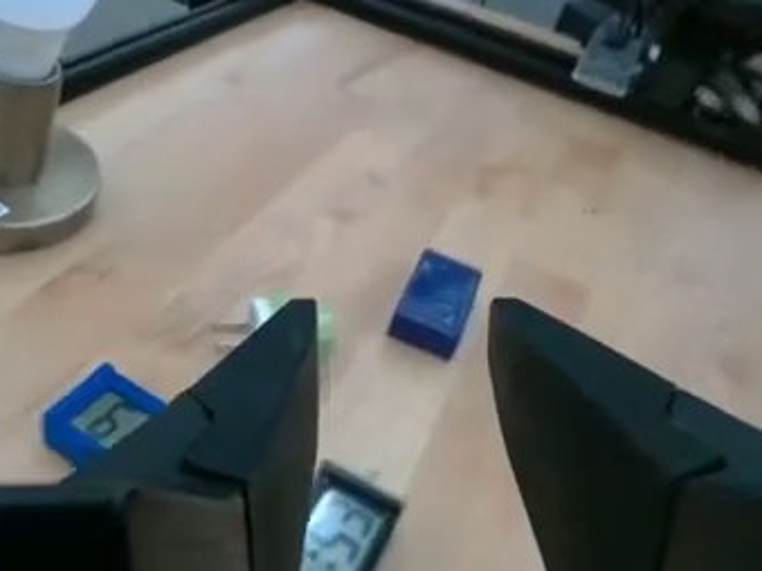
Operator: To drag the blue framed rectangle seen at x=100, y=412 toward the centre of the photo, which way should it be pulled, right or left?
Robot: Right.
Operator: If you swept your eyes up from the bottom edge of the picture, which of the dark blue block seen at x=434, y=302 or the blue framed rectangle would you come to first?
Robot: The blue framed rectangle.
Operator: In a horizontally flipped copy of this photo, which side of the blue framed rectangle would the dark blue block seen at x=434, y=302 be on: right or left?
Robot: Left.
